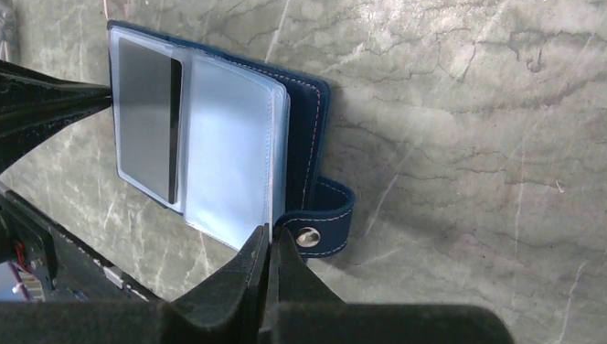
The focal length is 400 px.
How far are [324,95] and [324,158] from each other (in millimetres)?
28

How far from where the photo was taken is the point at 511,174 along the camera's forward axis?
0.13 m

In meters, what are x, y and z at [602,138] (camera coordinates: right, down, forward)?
(0.084, -0.009, 0.115)

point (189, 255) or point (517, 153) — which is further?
point (189, 255)

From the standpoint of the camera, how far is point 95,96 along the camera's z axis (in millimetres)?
237

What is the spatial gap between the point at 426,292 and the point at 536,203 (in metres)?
0.06

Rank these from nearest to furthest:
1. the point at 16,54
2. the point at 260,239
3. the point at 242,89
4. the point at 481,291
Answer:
the point at 260,239 < the point at 481,291 < the point at 242,89 < the point at 16,54

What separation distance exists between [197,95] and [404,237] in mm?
116

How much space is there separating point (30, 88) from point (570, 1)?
0.23 metres

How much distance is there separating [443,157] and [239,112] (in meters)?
0.09

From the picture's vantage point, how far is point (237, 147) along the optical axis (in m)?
0.18

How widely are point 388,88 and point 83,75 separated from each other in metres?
0.23

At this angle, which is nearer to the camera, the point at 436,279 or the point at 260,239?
the point at 260,239

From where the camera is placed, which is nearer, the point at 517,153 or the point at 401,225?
the point at 517,153

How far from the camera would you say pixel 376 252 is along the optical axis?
0.17 meters

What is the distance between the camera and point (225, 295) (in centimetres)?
8.0

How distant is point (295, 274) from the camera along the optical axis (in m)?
0.10

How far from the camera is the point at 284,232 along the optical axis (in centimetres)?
13.3

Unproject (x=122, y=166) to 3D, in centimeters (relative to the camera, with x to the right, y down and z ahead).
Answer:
(-11.9, -0.4, 25.5)

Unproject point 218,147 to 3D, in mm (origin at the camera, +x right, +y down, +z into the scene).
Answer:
(-42, -12, 193)

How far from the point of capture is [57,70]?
0.30 metres

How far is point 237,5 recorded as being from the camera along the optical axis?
17.9 centimetres

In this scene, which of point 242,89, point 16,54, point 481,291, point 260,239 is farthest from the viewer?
point 16,54
